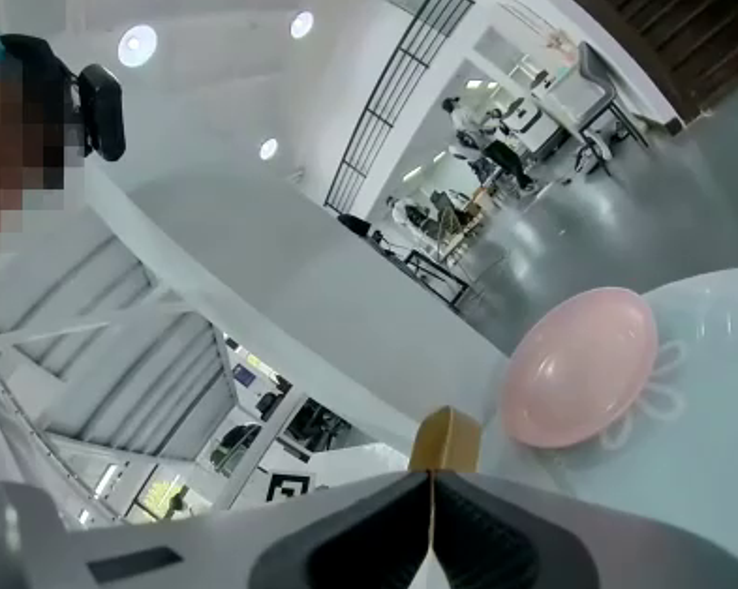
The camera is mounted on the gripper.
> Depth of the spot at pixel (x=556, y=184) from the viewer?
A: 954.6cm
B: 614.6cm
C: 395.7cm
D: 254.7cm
D
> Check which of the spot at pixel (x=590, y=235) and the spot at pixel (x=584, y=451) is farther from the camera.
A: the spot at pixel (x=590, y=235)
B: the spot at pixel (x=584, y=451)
A
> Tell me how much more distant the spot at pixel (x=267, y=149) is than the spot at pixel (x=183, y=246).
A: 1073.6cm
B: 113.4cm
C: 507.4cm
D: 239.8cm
C
